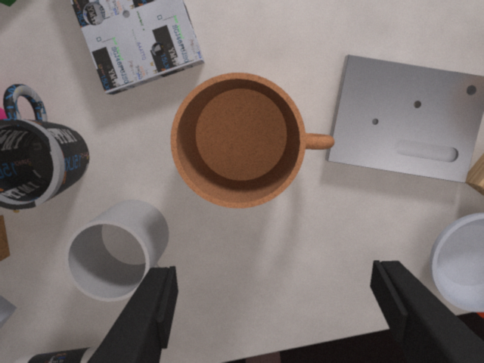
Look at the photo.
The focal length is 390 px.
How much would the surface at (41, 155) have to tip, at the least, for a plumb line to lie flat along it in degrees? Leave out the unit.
90
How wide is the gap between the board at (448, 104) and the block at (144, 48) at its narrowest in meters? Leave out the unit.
0.124
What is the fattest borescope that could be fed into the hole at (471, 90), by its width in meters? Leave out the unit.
0.009
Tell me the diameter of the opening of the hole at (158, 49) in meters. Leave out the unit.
0.011
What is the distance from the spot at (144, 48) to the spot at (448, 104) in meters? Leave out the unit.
0.270
